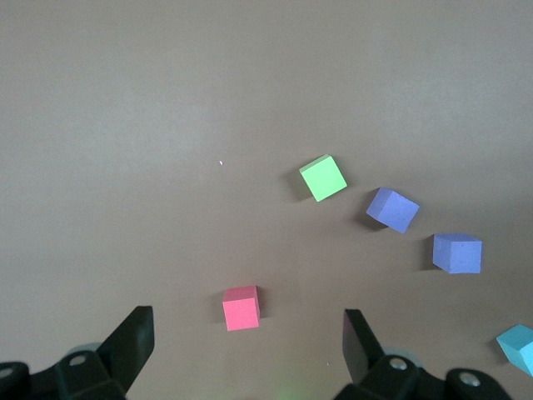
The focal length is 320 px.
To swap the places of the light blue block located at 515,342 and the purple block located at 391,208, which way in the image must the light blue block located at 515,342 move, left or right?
left

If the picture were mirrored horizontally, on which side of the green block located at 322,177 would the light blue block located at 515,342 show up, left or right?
left

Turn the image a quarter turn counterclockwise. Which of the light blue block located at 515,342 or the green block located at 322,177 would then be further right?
the light blue block

